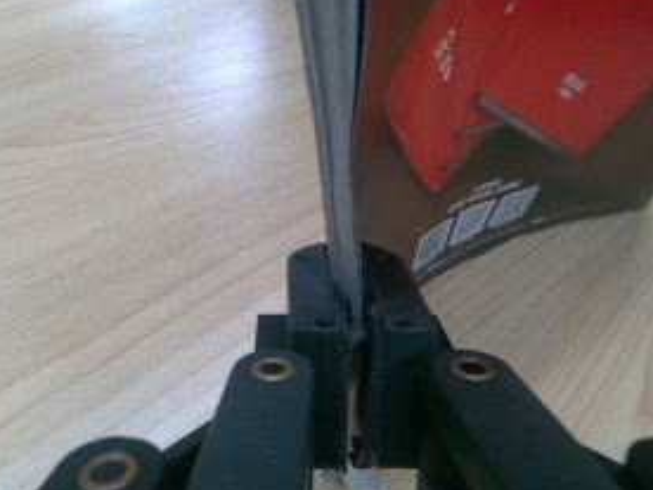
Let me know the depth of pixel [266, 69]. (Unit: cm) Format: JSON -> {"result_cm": 26.7}
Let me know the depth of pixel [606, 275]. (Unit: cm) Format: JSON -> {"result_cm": 21.2}
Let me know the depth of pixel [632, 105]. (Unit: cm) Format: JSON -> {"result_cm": 17.7}
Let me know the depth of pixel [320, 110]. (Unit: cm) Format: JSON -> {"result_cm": 7.8}
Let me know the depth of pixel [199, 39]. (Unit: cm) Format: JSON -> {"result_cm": 27.7}
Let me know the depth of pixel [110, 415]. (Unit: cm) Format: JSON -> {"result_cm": 15.1}
